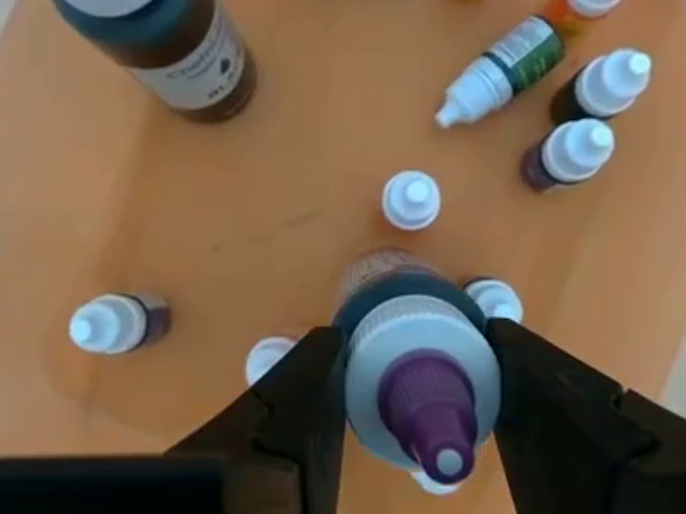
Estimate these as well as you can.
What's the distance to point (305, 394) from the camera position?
7.3 cm

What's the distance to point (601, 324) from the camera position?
19.3 cm

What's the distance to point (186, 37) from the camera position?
13.6 cm

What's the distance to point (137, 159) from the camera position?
20.2 cm

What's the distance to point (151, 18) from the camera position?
12.3 cm

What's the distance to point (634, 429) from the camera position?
6.3 cm

